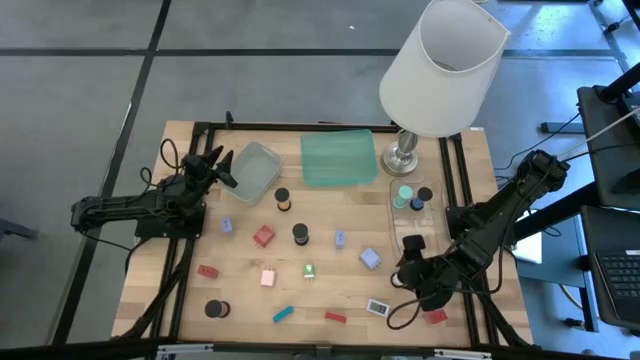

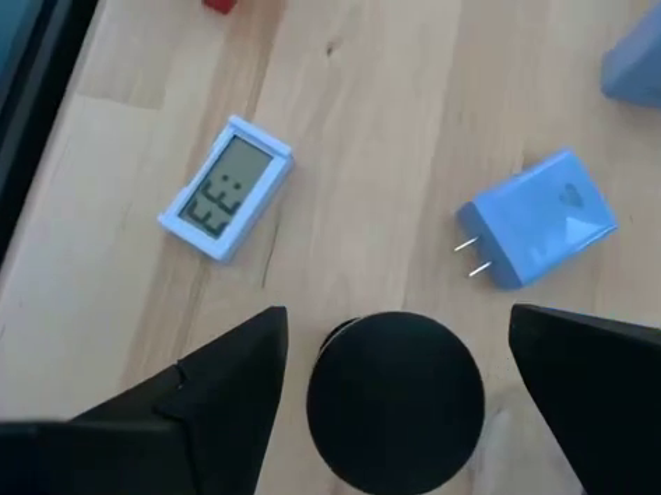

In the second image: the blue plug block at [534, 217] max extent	2.4 in.
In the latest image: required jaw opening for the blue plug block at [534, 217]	1.7 in.
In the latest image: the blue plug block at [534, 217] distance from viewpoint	7.9 in.
